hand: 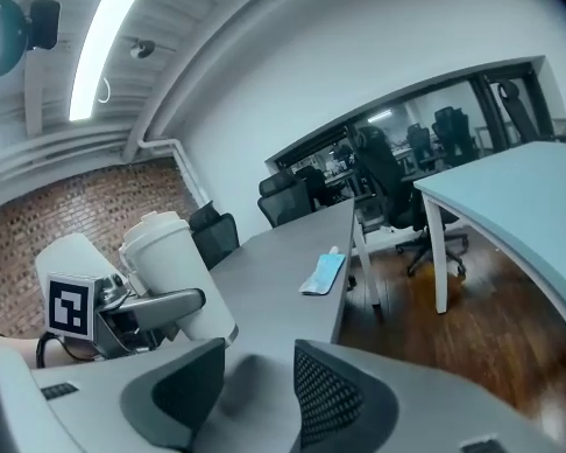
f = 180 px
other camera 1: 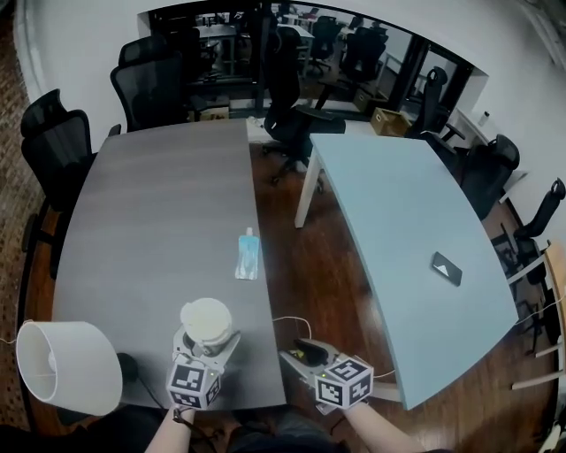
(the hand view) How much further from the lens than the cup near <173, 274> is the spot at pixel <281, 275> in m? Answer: 0.31 m.
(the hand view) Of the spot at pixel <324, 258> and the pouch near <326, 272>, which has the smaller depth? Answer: The pouch near <326, 272>.
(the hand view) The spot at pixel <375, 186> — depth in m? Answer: 1.81 m.
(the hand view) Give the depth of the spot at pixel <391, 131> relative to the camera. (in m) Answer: 1.63 m.
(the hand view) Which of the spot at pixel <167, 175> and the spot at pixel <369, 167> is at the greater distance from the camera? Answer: The spot at pixel <167, 175>.
